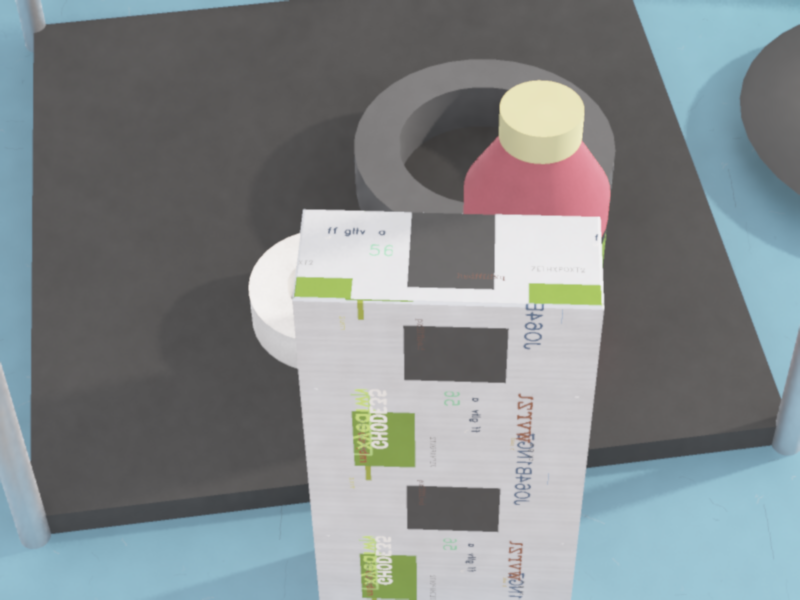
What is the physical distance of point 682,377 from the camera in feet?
2.263

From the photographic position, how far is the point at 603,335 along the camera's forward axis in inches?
27.77

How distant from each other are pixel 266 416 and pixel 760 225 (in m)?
0.246

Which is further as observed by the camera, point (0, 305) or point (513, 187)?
point (0, 305)

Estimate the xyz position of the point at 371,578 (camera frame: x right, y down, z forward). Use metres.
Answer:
(-0.010, 0.099, 0.600)

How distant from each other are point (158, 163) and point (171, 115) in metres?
0.033

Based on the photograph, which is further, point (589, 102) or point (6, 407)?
point (589, 102)

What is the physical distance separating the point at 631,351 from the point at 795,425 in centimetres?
7.5

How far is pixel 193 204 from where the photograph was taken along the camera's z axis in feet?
2.495

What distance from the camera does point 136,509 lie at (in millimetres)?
654

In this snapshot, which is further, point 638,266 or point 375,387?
point 638,266

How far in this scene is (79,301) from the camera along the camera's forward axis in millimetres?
722

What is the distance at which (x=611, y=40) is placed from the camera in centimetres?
83.3

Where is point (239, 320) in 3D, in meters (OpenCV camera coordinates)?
(-0.068, 0.009, 0.714)

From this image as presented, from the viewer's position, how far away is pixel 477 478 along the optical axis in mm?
552

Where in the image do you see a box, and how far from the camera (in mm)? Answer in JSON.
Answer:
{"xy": [447, 400], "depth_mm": 522}

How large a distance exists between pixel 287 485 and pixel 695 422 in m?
0.164

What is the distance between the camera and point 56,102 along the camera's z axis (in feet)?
2.650
